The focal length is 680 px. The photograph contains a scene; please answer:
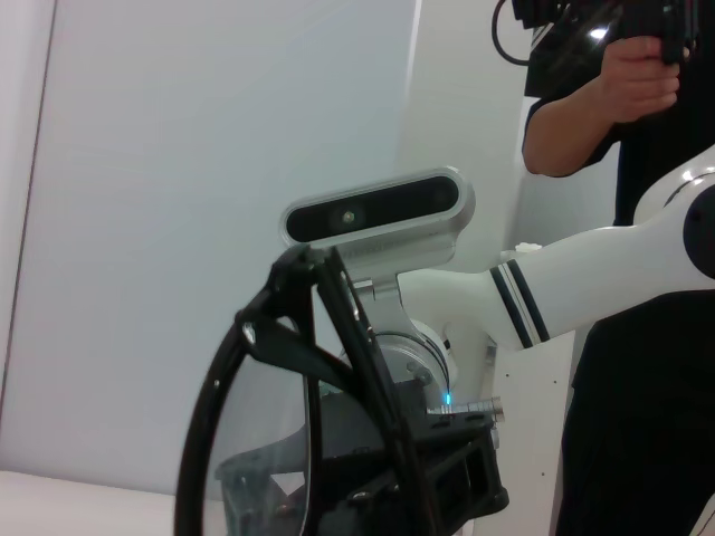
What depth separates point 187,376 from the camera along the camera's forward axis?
750 millimetres

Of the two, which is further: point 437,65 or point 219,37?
point 437,65

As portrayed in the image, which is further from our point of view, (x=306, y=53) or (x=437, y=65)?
(x=437, y=65)

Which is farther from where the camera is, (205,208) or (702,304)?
(702,304)

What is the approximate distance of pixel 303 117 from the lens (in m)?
0.748

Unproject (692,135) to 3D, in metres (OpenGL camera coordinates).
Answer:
(0.417, 0.166, -0.840)

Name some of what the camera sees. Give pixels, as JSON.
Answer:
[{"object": "thin black-framed glasses", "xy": [279, 424]}]

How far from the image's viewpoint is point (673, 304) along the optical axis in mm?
891

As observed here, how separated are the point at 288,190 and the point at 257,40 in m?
0.168

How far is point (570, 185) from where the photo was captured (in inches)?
80.03

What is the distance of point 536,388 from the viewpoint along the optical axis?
1751 mm

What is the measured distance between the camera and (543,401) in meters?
1.749

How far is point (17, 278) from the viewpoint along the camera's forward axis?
757 millimetres

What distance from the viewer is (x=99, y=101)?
2.496 ft

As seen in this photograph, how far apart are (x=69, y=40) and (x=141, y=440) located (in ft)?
1.474

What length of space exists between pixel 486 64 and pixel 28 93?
115.5cm

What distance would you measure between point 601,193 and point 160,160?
159.9 centimetres

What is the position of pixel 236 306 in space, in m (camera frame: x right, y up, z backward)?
(-0.126, -0.039, -0.751)
